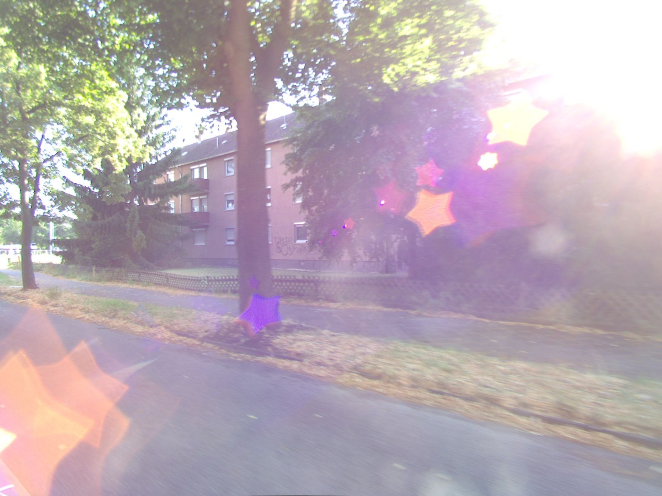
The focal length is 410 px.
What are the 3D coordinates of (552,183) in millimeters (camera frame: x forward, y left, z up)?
(9681, -4932, 1416)

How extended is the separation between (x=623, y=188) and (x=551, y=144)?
1931 millimetres

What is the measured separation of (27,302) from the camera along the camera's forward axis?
12654 mm

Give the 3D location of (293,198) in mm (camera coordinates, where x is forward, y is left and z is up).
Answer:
(28790, 2640, 3406)

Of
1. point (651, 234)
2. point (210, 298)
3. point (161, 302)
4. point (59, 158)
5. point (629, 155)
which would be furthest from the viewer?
point (59, 158)

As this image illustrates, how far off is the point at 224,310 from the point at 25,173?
1067cm

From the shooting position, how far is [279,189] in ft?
97.1

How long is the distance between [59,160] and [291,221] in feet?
49.3

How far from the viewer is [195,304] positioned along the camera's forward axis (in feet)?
37.2

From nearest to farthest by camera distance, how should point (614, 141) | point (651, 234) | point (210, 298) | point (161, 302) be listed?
point (651, 234), point (614, 141), point (161, 302), point (210, 298)

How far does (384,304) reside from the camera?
980 centimetres

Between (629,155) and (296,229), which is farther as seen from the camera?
(296,229)

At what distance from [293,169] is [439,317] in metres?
21.8

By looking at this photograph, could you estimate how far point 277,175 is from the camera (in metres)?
29.7

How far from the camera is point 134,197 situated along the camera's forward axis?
1195 inches

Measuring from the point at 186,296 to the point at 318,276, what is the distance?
5.36 meters

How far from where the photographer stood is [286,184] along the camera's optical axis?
95.5 ft

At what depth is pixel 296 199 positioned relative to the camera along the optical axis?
28829 mm

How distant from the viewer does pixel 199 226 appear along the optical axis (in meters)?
33.8

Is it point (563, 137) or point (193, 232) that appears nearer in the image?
point (563, 137)

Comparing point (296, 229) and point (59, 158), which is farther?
point (296, 229)

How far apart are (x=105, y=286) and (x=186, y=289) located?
5561 millimetres

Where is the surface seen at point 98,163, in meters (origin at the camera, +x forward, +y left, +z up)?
(19.22, 11.31, 3.99)
